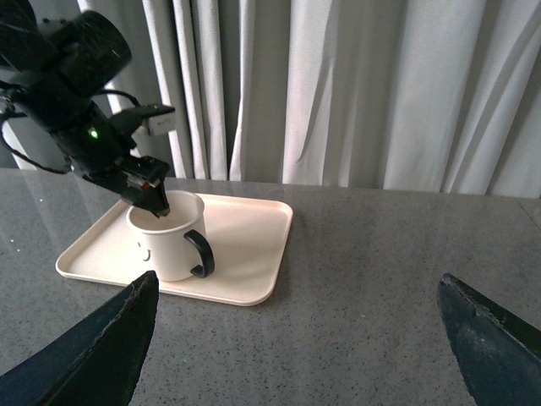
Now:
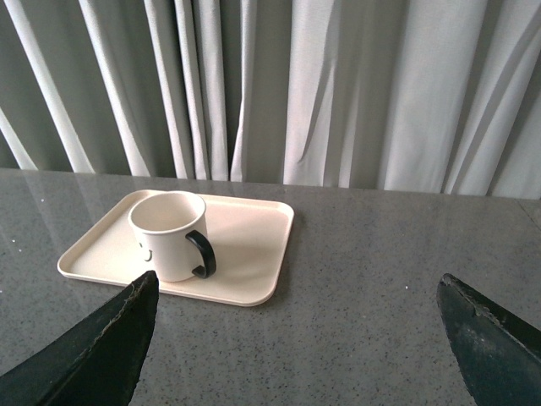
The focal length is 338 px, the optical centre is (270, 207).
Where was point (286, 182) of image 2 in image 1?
[285, 181]
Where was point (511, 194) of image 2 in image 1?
[511, 193]
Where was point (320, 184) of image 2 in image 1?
[319, 184]
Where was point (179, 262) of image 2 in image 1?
[178, 262]
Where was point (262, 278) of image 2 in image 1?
[261, 278]
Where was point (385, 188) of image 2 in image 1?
[385, 187]
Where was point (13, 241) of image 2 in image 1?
[12, 241]
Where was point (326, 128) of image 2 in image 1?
[325, 127]
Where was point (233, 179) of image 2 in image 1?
[232, 179]
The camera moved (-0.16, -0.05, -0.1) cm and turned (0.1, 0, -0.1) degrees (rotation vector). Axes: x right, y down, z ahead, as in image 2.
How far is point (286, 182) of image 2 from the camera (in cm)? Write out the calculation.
In image 1: (285, 181)
Lens distortion: small
Without the rotation = (285, 181) rotated by (-0.1, 0, 0.1) degrees = (285, 182)
Shift in x = 285 - 286 = -1 px, too small to triangulate
Depth by eye ≈ 65.2 cm
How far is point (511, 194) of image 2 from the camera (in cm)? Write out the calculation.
In image 1: (511, 193)
Lens distortion: small
Without the rotation = (511, 193) rotated by (-0.1, 0, 0.1) degrees = (511, 194)
Shift in x = 511 - 511 = 0 px, too small to triangulate
Depth by eye ≈ 58.8 cm
